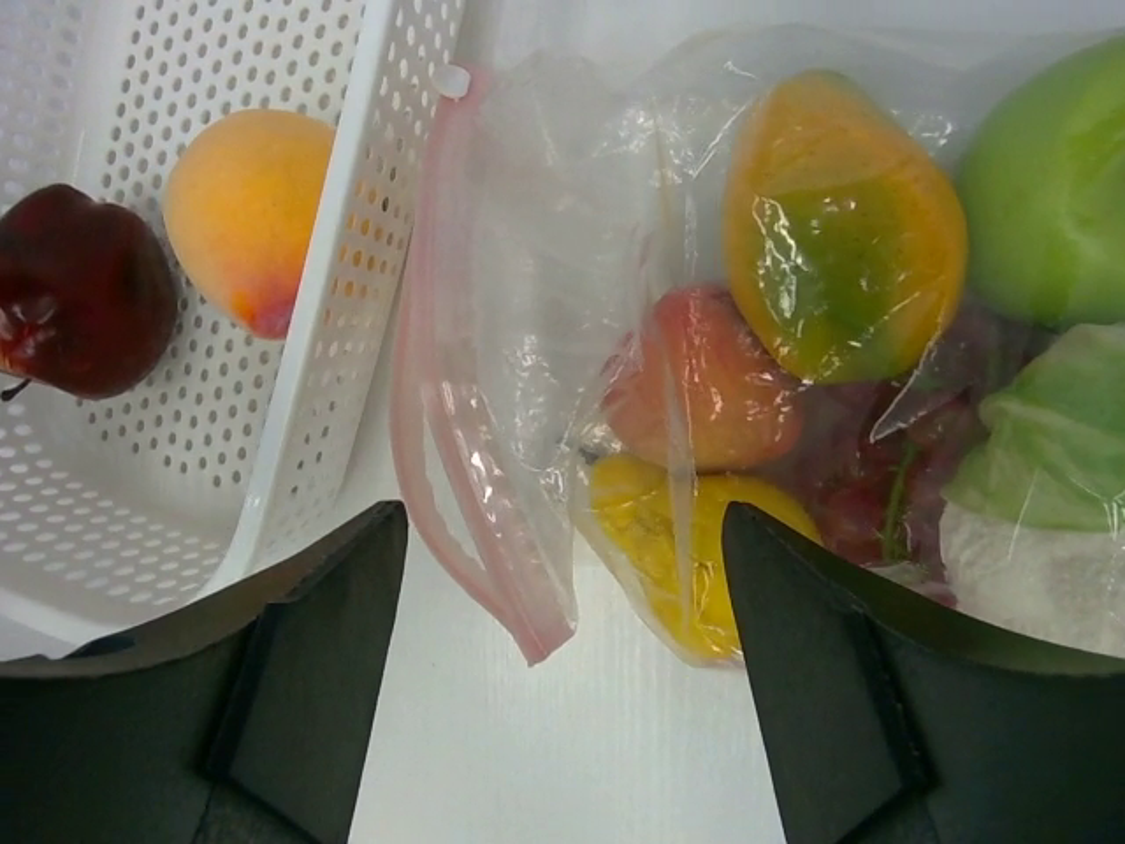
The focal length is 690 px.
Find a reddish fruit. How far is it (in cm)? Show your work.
Location: (88, 285)
Endpoints: (88, 197), (88, 398)
Apparent span = 398 - 197 = 201 px
Real span ≈ 8.6 cm
Distance = focal length · real span / apparent span = 690 · 8.6 / 201 = 29.5 cm
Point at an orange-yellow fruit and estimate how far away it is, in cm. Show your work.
Location: (248, 180)
Endpoints: (216, 306), (263, 109)
Apparent span = √((263 - 216)² + (306 - 109)²) = 203 px
Real span ≈ 7.2 cm
Distance = focal length · real span / apparent span = 690 · 7.2 / 203 = 24.5 cm
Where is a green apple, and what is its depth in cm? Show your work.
Location: (1041, 176)
Endpoints: (1040, 72), (1040, 324)
Apparent span = 324 - 72 = 252 px
Real span ≈ 6.8 cm
Distance = focal length · real span / apparent span = 690 · 6.8 / 252 = 18.6 cm
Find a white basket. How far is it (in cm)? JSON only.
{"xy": [159, 493], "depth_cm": 34.2}
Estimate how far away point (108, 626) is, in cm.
24.8
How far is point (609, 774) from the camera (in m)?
0.288
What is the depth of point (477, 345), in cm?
28.8
